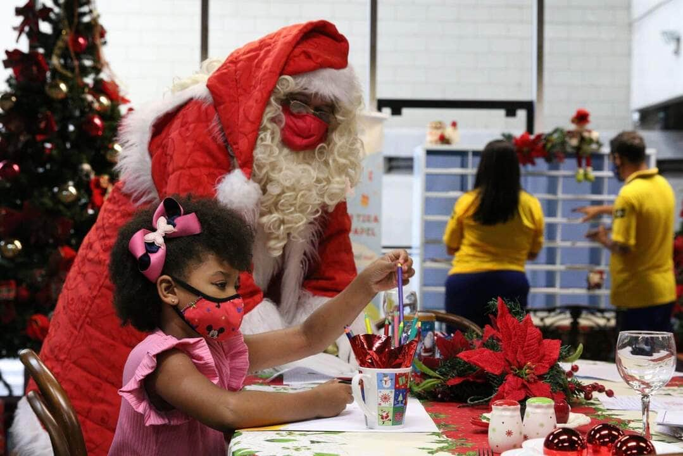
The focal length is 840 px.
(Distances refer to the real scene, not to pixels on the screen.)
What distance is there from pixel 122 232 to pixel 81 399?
703mm

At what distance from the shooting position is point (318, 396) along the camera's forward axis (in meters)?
1.39

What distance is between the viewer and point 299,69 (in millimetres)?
2189

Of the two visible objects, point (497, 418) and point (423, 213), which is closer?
point (497, 418)

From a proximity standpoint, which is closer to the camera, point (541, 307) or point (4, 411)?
point (4, 411)

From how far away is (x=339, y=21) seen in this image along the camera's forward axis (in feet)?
20.9

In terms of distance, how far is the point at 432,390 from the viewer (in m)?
1.60

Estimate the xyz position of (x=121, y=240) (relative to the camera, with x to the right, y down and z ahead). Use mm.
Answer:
(-404, 23, 1555)

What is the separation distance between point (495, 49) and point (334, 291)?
15.7 ft

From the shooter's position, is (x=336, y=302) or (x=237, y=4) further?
(x=237, y=4)

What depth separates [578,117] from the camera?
19.7 ft

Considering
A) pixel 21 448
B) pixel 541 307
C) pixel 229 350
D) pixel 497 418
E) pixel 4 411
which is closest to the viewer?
pixel 497 418

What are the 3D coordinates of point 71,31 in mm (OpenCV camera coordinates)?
(-1376, -997, 4301)

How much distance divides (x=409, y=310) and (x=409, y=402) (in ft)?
2.02

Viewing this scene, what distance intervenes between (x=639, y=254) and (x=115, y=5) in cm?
414

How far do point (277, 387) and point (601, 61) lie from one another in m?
5.71

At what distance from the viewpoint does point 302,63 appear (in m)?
2.19

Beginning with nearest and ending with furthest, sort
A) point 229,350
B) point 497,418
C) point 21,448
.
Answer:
point 497,418, point 229,350, point 21,448

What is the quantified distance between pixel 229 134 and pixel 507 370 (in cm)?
102

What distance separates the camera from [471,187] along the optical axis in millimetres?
6234

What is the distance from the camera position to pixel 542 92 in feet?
21.5

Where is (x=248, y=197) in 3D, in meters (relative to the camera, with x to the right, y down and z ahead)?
(-0.23, -0.08, 2.08)

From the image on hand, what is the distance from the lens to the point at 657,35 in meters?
6.68
